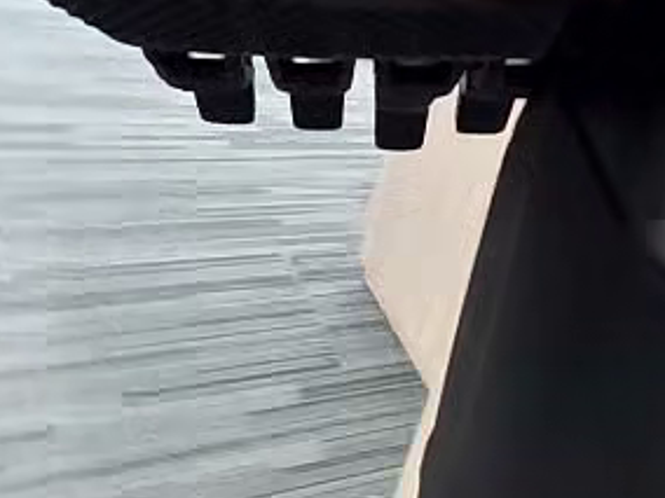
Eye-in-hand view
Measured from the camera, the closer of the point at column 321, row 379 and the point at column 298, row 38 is the point at column 298, row 38.
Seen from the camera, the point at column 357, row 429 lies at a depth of 1045 mm.
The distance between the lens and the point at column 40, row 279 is 1161 mm.
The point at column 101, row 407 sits 989 mm from the camera.
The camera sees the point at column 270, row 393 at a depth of 1065 mm.
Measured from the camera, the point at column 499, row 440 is 62 mm away.
